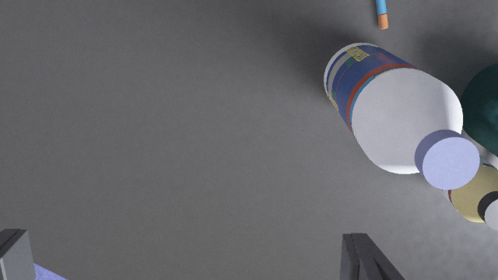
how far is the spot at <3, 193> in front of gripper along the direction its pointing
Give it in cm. 32.3 cm
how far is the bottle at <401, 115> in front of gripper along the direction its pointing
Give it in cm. 15.9 cm
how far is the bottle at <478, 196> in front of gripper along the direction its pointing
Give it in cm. 25.3 cm
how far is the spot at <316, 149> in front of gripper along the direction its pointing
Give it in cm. 33.6 cm
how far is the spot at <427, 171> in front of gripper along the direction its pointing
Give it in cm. 11.9 cm
